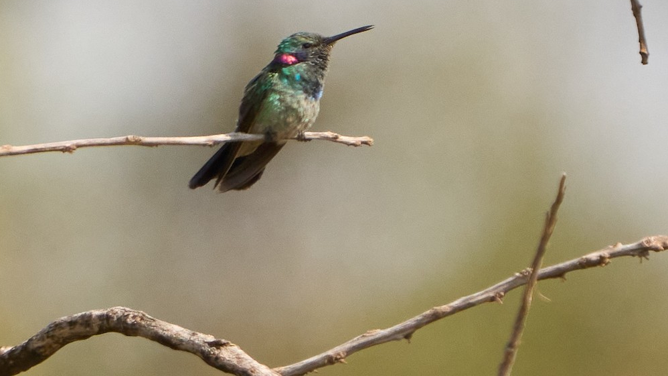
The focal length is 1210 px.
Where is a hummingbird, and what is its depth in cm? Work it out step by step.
Pixel: (274, 109)
Edges: (217, 190), (369, 25)
Size in the image = √((369 - 217)² + (190 - 25)²) = 224 px
True size ≈ 9.7 cm
Depth = focal length · true size / size in the image = 1210 · 9.7 / 224 = 52.4 cm
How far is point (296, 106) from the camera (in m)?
0.521
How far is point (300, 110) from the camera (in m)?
0.521
